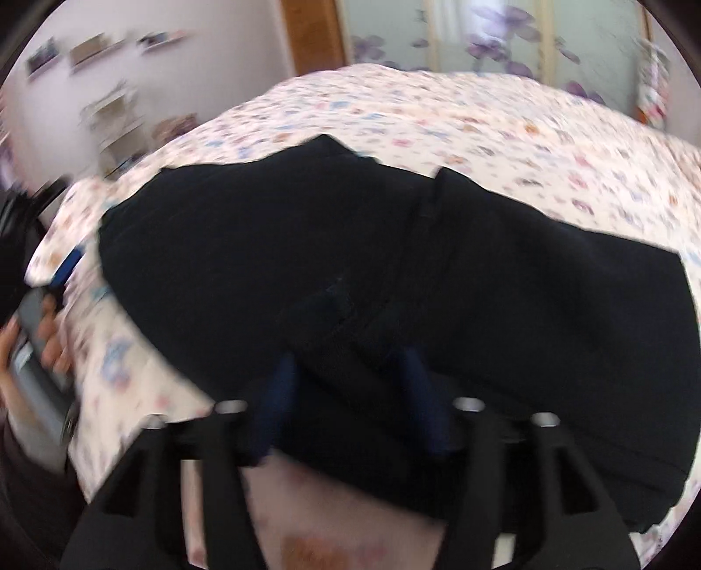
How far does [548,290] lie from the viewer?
0.406 ft

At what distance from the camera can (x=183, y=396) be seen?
0.393 ft

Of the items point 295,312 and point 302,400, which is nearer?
point 302,400

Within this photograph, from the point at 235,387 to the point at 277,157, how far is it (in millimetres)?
218

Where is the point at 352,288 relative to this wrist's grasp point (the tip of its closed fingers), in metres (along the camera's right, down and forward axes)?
(0.000, -0.035, 0.019)

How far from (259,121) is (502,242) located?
22.47 inches

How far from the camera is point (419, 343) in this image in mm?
121

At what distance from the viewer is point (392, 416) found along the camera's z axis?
0.335ft

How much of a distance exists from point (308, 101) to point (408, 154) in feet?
1.425

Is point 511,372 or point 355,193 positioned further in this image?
point 355,193

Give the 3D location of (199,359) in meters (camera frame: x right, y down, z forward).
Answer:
(-0.086, 0.042, 0.133)

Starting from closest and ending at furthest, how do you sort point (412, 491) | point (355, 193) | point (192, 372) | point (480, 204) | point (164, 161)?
point (412, 491), point (192, 372), point (480, 204), point (355, 193), point (164, 161)

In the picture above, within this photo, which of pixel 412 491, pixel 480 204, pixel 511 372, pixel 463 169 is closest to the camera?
pixel 412 491

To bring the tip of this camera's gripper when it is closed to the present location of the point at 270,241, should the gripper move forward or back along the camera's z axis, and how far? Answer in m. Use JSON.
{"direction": "forward", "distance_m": 0.054}

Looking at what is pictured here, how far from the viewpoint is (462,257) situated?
0.141 m

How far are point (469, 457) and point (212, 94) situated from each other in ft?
9.589

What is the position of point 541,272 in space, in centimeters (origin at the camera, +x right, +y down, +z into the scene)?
(11.1, -0.7, 12.8)

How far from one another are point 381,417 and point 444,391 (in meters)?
0.034

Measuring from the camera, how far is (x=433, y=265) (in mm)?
143

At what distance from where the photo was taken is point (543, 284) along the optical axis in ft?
0.412

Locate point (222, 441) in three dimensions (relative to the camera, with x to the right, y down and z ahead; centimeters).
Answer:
(-3.4, 4.1, 5.7)

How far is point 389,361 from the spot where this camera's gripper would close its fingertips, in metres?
0.020

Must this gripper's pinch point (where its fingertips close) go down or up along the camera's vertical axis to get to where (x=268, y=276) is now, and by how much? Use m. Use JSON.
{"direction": "up", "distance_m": 0.042}

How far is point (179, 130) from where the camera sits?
1517 mm

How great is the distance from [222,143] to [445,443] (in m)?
0.584

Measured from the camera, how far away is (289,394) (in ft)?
0.302

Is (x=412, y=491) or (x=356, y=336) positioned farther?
(x=356, y=336)
